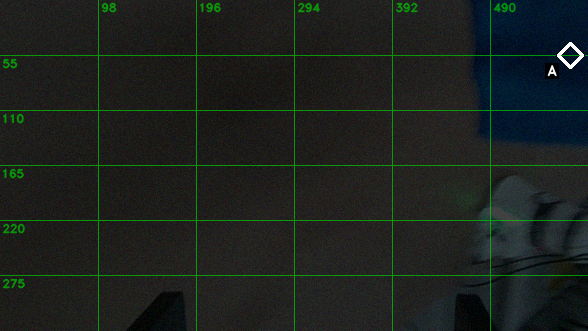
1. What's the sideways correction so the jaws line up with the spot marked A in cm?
Should be 20.0 centimetres to the right.
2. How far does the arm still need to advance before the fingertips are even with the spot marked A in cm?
About 23.7 centimetres, forward only.
